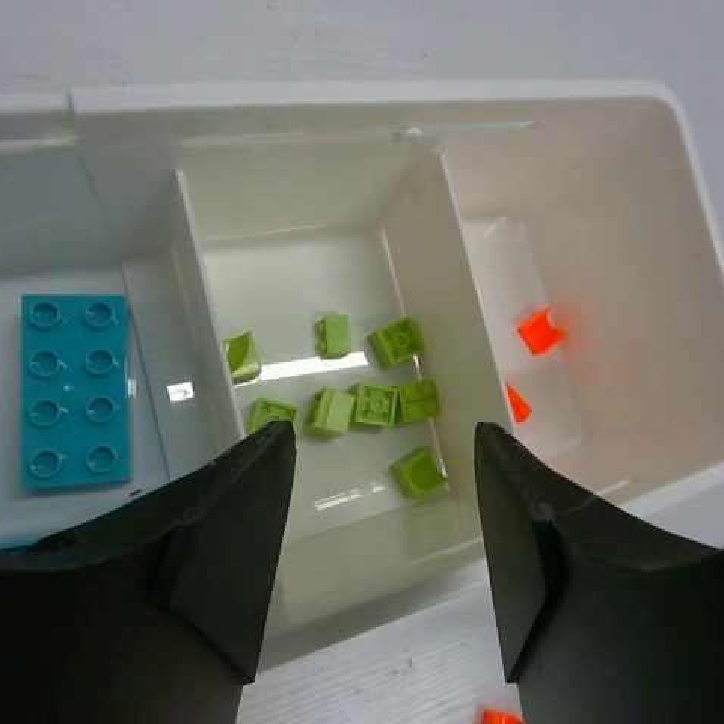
<question>If the small orange lego at pixel <537, 331> had been mistakenly moved to exactly where the lime green brick at pixel <417, 471> is, which way would it need to go back in the image, left or right?</question>
<answer>right</answer>
<question>If a grasp were aimed at the exact centre of this view, on which side of the small orange lego at pixel <537, 331> would the gripper close, right or left?</question>
<answer>left</answer>
